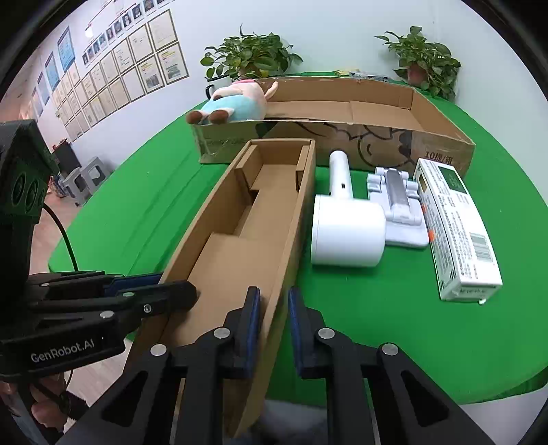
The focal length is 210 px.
Say how far the green table @ column 393, row 325 is from point column 176, row 213. (in meters) Somewhere around 0.281 metres.
Is point column 215, row 72 further away from the camera than the green table @ column 393, row 325? Reply YES or NO. YES
Given 0.7 metres, is point column 176, row 213 nearer the camera than that? Reply YES or NO. YES
Tell me how far into the scene point column 228, row 85 sits, measured from the camera. (in meters) 0.566 metres or so.
